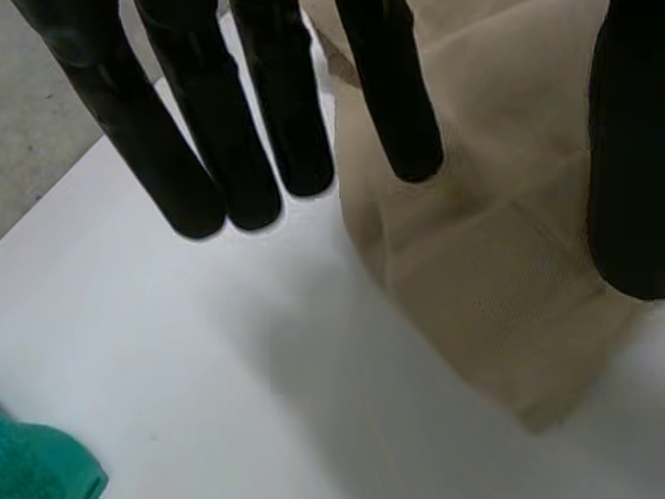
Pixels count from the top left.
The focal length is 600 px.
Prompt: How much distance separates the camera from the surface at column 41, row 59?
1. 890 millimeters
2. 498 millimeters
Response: 2. 498 millimeters

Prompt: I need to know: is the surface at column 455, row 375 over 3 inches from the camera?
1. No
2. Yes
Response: 2. Yes

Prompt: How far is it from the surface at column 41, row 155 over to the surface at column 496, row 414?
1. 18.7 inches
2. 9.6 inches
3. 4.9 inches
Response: 1. 18.7 inches

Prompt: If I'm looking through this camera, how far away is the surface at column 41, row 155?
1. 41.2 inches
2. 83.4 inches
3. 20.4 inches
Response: 3. 20.4 inches

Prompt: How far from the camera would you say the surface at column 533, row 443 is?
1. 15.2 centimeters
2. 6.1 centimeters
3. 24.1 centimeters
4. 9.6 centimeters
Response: 1. 15.2 centimeters

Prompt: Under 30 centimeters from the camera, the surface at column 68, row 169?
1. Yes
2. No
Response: 2. No

